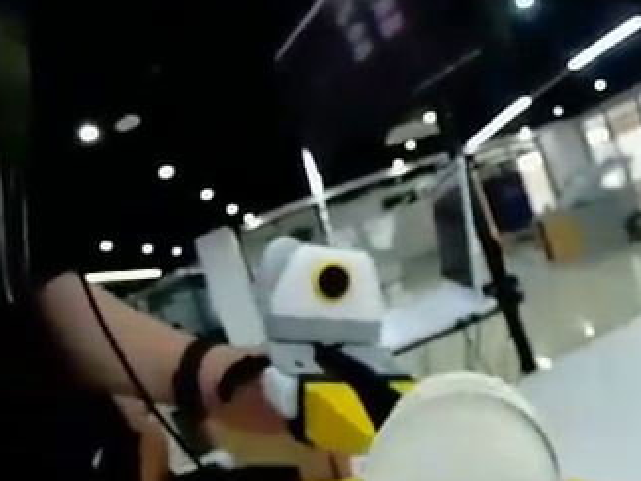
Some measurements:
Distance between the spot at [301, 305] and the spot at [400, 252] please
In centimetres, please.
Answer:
523.5cm
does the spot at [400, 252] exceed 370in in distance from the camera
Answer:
no
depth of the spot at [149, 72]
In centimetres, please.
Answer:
295.4cm
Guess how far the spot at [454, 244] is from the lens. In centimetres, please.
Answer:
75.6cm
